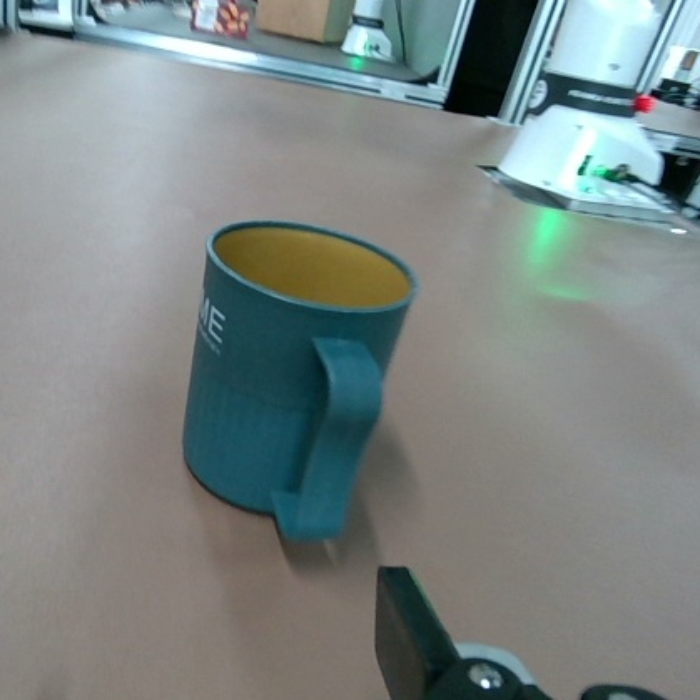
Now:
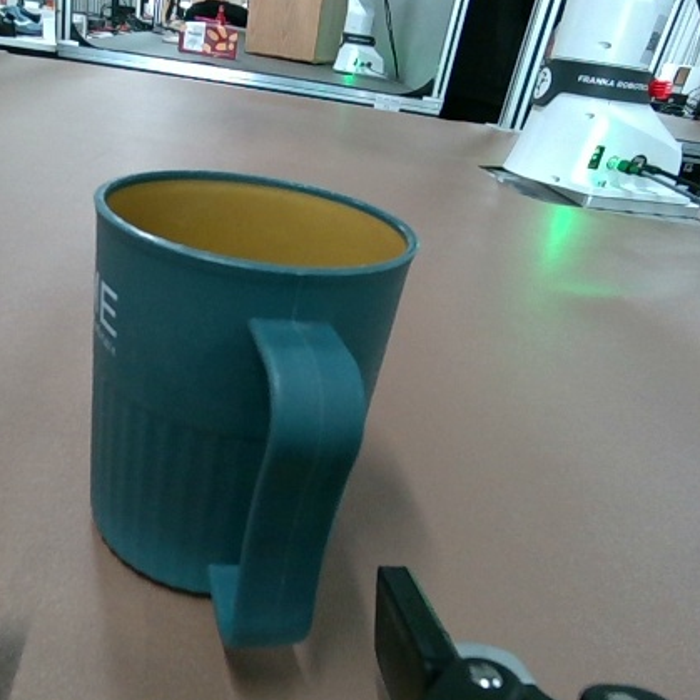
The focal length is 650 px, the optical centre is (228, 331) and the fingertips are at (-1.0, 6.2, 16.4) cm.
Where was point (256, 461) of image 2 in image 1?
[312, 427]
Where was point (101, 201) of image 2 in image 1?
[210, 247]
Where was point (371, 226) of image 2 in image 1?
[387, 267]
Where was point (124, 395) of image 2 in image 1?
[224, 380]
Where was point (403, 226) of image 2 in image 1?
[411, 266]
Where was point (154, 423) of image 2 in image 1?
[244, 400]
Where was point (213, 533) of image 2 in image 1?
[277, 472]
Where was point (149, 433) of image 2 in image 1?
[240, 406]
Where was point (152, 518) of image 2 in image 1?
[235, 461]
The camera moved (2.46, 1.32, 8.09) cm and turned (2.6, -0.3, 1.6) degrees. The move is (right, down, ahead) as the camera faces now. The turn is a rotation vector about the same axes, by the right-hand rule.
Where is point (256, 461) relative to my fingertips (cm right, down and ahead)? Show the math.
Match in image 1: (312, 427)
Lens distortion: small
Without the rotation = (312, 427) rotated by (-2.6, 0.3, -1.6) degrees = (319, 455)
Parallax in x = 319 - 256 = 63 px
Pixels from centre = 319 - 228 = 91 px
Depth = (focal length × move right - pixels from centre × move ahead) / parallax = (650 × 2.46 - 91 × 8.09) / 63 = (1599 - 736.19) / 63 = 862.81 / 63 = 13.7 cm
Right of the camera = (x - centre x) × depth / focal length = (256 - 228) × 13.7 / 650 = 0.6 cm
Down from the camera = (y - centre y) × depth / focal length = (461 - 331) × 13.7 / 650 = 2.7 cm
Offset = (right, down, depth) - fingertips = (0.6, 2.7, 13.7) - (-1.0, 6.2, 16.4) = (1.6, -3.5, -2.7) cm
Between the fingers? no
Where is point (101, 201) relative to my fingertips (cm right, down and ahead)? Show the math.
Match in image 1: (210, 247)
Lens distortion: small
Without the rotation = (210, 247) rotated by (-2.6, 0.3, -1.6) degrees = (212, 277)
Parallax in x = 212 - 101 = 111 px
Pixels from centre = 212 - 228 = -16 px
Depth = (focal length × move right - pixels from centre × move ahead) / parallax = (650 × 2.46 - (-16) × 8.09) / 111 = (1599 - (-129.44)) / 111 = 1728.44 / 111 = 15.6 cm
Right of the camera = (x - centre x) × depth / focal length = (101 - 228) × 15.6 / 650 = -3.0 cm
Down from the camera = (y - centre y) × depth / focal length = (201 - 331) × 15.6 / 650 = -3.1 cm
Offset = (right, down, depth) - fingertips = (-3.0, -3.1, 15.6) - (-1.0, 6.2, 16.4) = (-2.0, -9.3, -0.8) cm
Between the fingers? no
